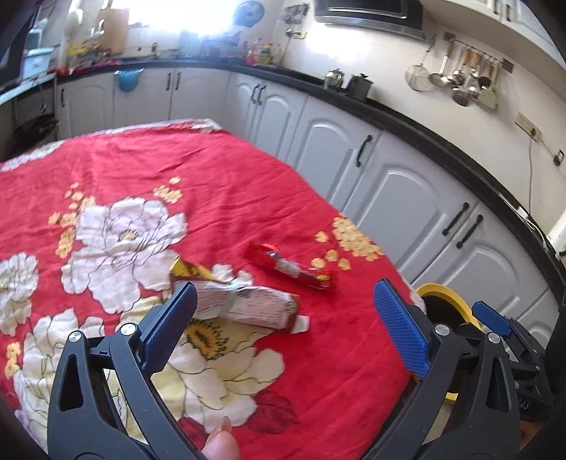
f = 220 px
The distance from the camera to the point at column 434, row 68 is 72.7 centimetres.
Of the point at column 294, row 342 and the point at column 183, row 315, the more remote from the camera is the point at column 294, row 342.
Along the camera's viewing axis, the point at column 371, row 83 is 102.2 centimetres out.
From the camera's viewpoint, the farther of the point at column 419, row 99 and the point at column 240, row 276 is the point at column 419, row 99.
